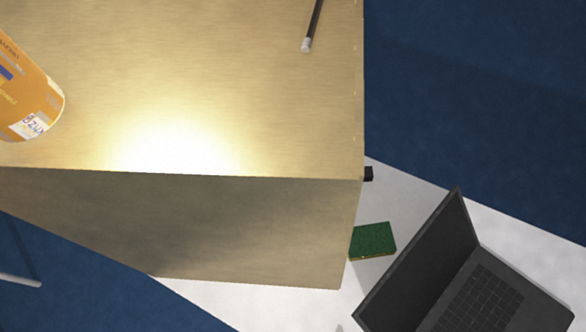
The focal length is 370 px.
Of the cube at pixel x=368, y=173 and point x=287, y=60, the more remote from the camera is the cube at pixel x=368, y=173.
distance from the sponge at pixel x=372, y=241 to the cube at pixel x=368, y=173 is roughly 17.9cm
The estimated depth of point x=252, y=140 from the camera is 33.9cm.
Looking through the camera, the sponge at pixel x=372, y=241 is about 87.3cm away.
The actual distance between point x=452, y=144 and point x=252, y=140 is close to 185.3cm.
